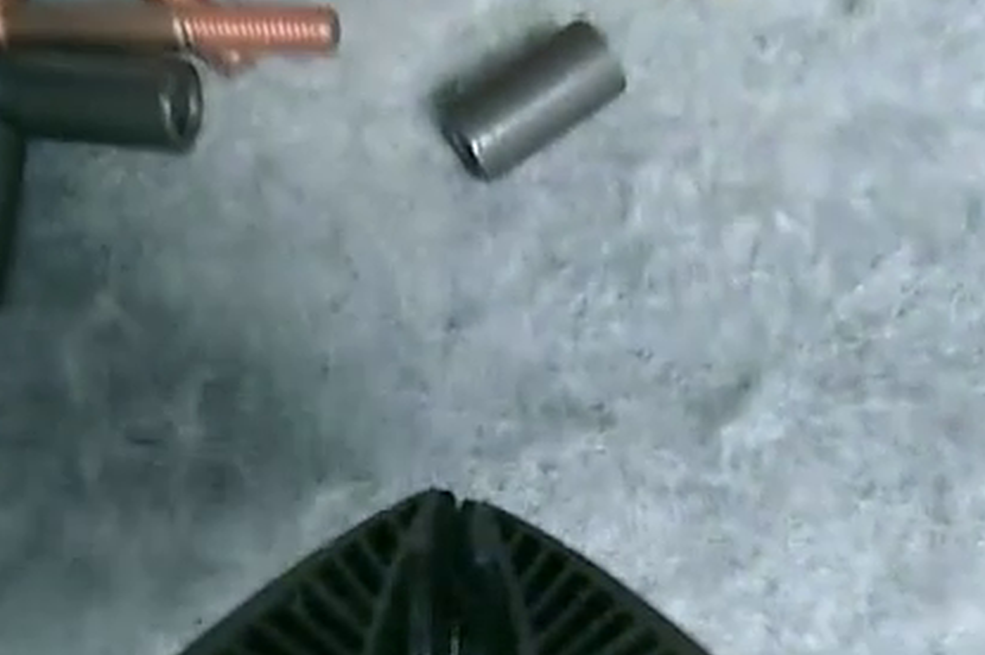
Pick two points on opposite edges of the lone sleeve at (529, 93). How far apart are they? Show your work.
Actual size: about 3.6 cm
Edge pixels: (447, 144), (609, 45)
Size in the image = sqrt((609 - 447)^2 + (144 - 45)^2) = 190 px
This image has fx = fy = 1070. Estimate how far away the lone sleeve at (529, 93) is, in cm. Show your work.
Distance from the camera = focal length * actual size / size in the image = 1070 * 3.6 / 190 = 20.3 cm
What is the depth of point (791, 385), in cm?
20.1
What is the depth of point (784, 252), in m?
0.209
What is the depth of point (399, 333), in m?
0.203
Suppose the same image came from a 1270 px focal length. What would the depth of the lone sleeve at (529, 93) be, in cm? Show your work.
Distance from the camera = focal length * actual size / size in the image = 1270 * 3.6 / 190 = 24.1 cm
